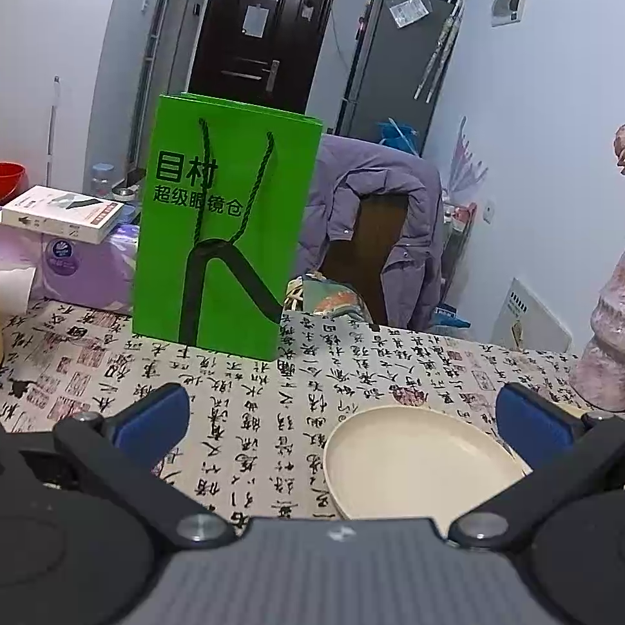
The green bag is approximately 17.1 cm in width.
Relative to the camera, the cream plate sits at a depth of 44.4 cm.
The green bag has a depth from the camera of 47.2 cm.
